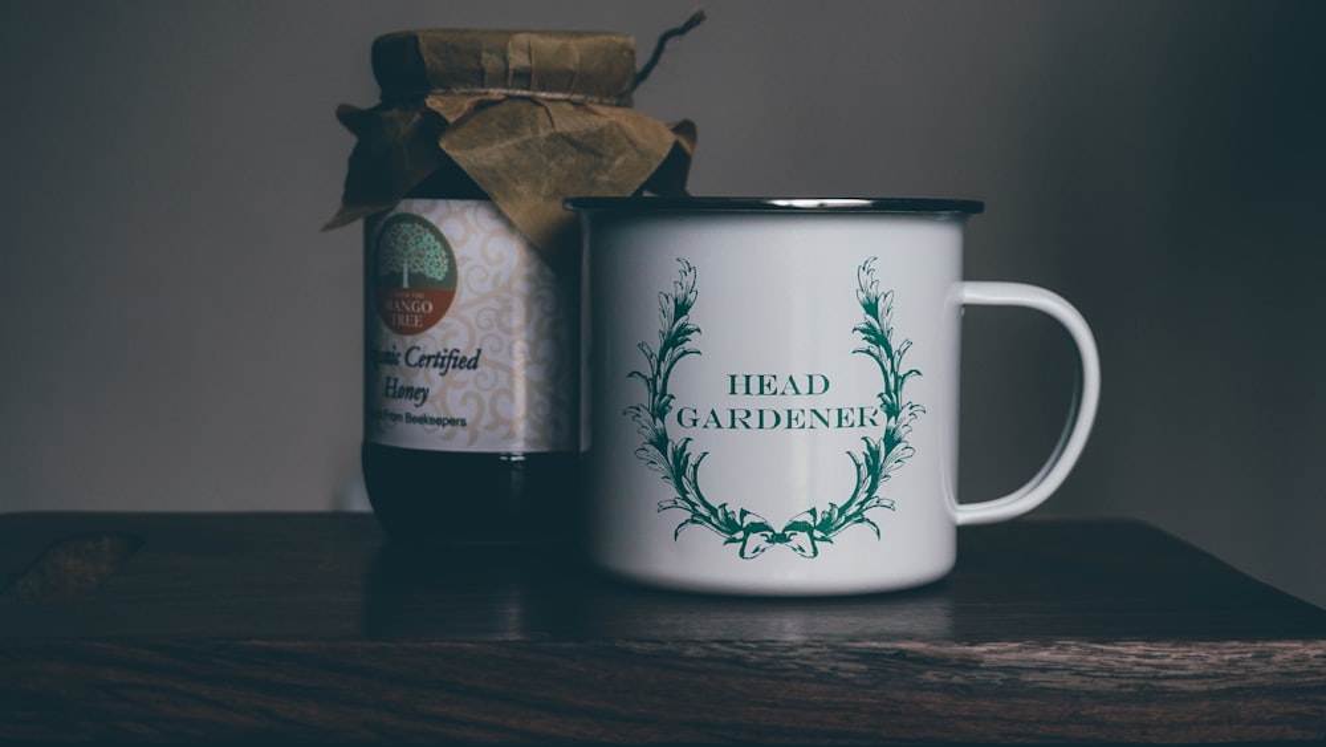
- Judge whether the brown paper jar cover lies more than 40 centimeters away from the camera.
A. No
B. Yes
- B. Yes
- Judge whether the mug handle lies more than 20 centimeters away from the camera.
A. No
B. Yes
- B. Yes
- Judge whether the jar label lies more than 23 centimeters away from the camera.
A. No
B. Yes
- B. Yes
